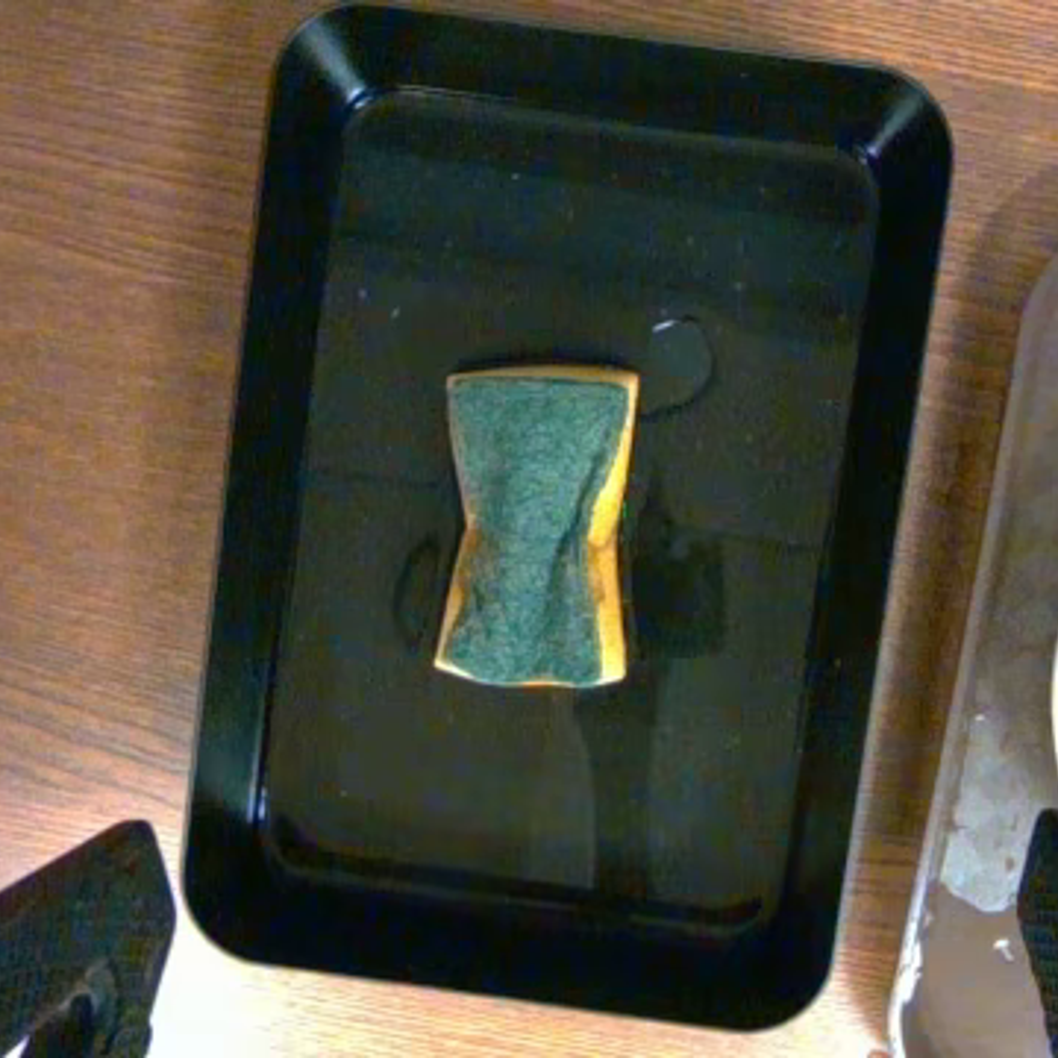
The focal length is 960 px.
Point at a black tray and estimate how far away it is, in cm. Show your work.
Pixel: (263, 589)
Edge pixels: (228, 477), (890, 559)
Span in pixels = √((890 - 228)² + (559 - 477)²) = 667 px
Physical span ≈ 19.3 cm
Distance from the camera = focal length × physical span / span in pixels = 960 × 19.3 / 667 = 27.8 cm
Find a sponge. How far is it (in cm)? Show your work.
Pixel: (536, 530)
Edge pixels: (530, 685), (544, 365)
Span in pixels = √((544 - 530)² + (685 - 365)²) = 320 px
Physical span ≈ 9.2 cm
Distance from the camera = focal length × physical span / span in pixels = 960 × 9.2 / 320 = 27.6 cm
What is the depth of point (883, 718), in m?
0.31
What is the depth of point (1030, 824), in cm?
30.6
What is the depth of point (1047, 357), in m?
0.30
